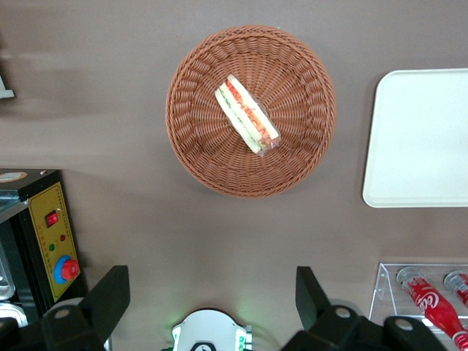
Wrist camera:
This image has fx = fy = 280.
(1) How about the round reddish-brown woven basket, does it exceed 0.14 m across?
[A] No
[B] Yes
Solution: [B]
(2) Please tell me the depth of the round reddish-brown woven basket as seen from the camera.
[A] 4.659 m
[B] 0.498 m
[C] 1.049 m
[D] 2.211 m
Solution: [B]
